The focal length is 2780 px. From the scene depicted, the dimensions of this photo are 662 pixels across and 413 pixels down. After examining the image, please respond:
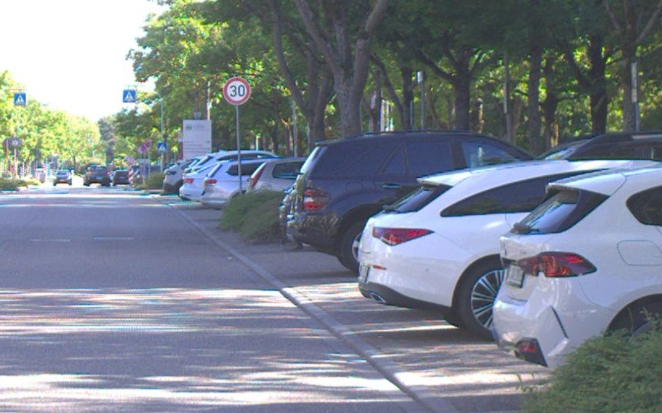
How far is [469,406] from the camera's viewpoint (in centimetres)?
1778

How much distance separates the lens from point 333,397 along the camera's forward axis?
60.4ft

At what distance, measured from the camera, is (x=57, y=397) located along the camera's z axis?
18029mm

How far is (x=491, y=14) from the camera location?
58668mm

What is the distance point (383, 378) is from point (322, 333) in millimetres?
5029

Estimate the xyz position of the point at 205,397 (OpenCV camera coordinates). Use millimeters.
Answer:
(-827, 1243, 18243)

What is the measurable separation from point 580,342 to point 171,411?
2709 mm

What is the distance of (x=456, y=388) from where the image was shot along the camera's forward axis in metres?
19.1

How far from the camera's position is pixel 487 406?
1766 cm

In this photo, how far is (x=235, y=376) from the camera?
20.0 m

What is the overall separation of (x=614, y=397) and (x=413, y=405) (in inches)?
155

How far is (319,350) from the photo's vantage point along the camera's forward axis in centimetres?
2280

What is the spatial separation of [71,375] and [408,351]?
3.27 metres

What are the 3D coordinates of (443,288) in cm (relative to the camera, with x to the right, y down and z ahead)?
(90, 65, 2241)

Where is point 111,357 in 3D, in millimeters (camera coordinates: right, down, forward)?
(-1709, 1173, 21705)

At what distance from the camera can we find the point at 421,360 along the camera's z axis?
21.3 meters

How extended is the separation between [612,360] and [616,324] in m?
1.71
